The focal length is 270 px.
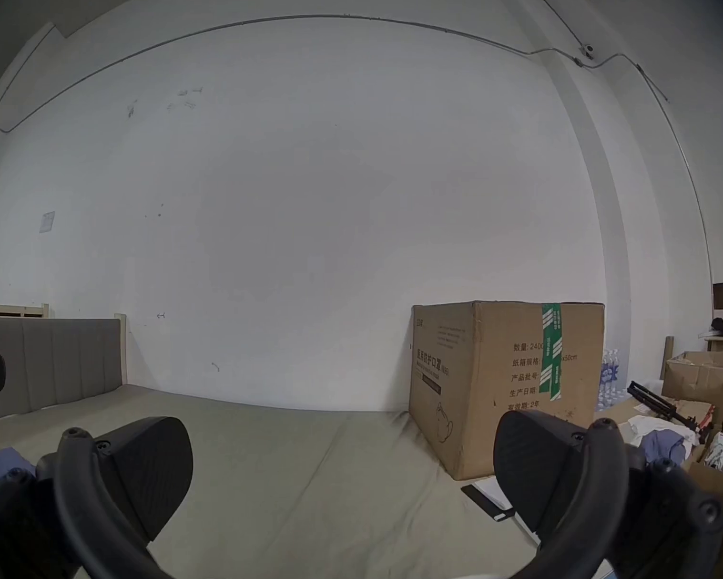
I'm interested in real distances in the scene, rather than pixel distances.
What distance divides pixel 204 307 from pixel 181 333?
18.9 cm

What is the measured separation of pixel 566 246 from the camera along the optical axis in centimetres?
134.7

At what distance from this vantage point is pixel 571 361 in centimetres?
64.4

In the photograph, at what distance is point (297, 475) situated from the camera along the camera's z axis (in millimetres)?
599

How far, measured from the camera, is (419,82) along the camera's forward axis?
53.80 inches

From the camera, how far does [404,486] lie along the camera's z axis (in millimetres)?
577

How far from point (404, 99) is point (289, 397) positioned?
173.5cm

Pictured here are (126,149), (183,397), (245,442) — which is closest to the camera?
(245,442)

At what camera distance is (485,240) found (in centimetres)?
129.9

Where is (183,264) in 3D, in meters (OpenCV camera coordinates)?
(-0.887, -0.124, 1.161)

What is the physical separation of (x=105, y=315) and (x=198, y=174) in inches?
38.91

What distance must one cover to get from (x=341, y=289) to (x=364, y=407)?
56.0 cm

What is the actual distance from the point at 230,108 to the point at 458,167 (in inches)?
54.10

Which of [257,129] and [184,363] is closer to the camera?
[184,363]

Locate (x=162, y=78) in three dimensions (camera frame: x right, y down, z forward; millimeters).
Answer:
(-1457, -1603, 1239)

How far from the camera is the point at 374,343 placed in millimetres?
1214

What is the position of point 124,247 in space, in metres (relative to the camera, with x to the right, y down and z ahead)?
(-1.338, -0.242, 1.129)

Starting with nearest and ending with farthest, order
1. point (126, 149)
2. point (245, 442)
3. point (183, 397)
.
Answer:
point (245, 442)
point (183, 397)
point (126, 149)

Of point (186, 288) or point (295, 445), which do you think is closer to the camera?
point (295, 445)

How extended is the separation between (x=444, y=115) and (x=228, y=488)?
1.92m

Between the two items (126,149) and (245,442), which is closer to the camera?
(245,442)

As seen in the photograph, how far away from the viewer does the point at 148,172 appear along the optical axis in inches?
46.54

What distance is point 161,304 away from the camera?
1.13 metres
